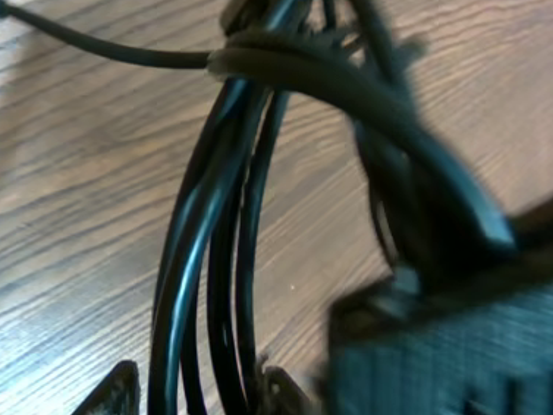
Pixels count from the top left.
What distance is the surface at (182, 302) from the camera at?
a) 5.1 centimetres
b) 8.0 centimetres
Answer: b
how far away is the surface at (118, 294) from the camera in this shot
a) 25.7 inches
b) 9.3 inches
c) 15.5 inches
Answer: b
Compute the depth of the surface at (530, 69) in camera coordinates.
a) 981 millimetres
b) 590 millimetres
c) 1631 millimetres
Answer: b
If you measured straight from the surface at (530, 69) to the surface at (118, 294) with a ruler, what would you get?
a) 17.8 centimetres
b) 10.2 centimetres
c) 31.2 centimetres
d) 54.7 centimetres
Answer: d
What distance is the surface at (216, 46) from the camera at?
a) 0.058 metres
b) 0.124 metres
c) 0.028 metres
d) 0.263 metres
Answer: d
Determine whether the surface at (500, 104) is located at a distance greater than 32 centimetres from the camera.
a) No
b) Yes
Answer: b
